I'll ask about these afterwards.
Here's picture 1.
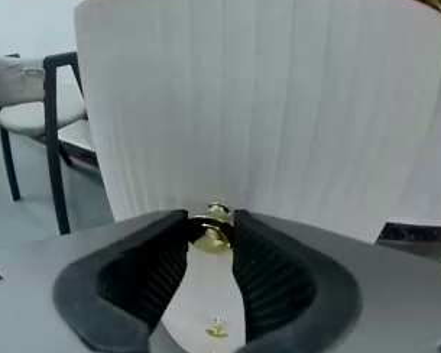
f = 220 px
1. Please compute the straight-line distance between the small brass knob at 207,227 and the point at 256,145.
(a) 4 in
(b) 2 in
(b) 2 in
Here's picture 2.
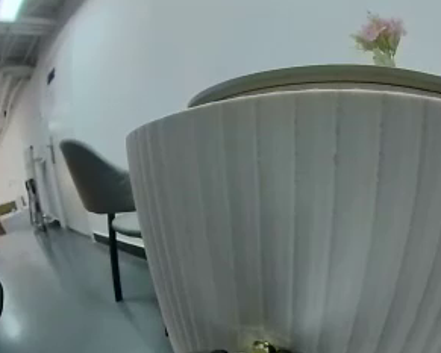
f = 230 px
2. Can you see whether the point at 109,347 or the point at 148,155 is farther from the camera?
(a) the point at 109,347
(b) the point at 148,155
(a) the point at 109,347
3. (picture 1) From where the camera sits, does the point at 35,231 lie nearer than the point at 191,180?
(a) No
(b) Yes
(a) No
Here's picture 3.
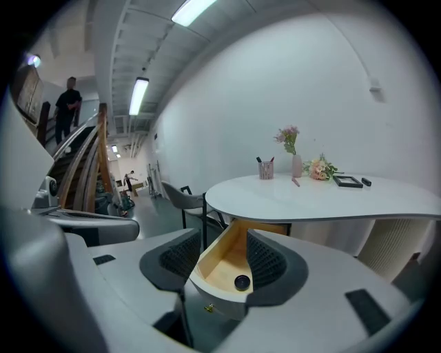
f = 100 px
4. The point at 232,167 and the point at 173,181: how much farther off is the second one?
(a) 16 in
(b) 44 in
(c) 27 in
(b) 44 in
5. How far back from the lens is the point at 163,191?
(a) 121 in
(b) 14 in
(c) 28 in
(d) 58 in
(a) 121 in
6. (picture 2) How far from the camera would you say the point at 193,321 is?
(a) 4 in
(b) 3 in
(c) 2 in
(a) 4 in
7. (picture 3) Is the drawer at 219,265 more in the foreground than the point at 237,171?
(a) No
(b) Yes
(b) Yes
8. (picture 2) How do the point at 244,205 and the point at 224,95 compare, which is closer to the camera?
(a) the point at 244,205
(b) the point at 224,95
(a) the point at 244,205
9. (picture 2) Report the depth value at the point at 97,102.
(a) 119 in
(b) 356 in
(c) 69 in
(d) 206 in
(c) 69 in
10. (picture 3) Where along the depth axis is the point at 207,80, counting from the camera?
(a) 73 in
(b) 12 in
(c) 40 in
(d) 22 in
(c) 40 in
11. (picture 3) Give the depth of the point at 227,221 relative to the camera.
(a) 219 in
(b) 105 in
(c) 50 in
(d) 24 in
(c) 50 in
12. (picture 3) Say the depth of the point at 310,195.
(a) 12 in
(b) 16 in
(a) 12 in
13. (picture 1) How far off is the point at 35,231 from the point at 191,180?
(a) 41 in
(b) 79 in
(a) 41 in
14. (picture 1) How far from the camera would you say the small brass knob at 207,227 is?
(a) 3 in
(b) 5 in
(b) 5 in
